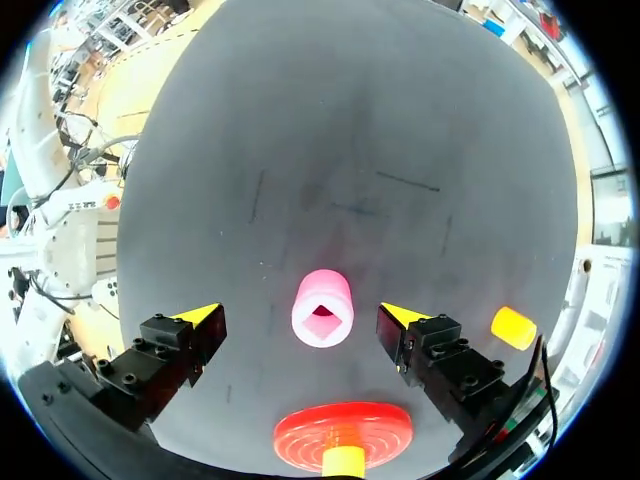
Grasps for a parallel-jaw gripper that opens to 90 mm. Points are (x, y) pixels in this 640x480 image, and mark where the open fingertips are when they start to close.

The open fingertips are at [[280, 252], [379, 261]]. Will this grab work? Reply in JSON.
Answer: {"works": false, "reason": "slips"}

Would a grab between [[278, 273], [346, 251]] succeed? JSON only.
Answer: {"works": false, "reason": "slips"}

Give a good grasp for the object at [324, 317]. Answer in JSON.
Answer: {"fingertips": [[283, 295], [365, 304]]}

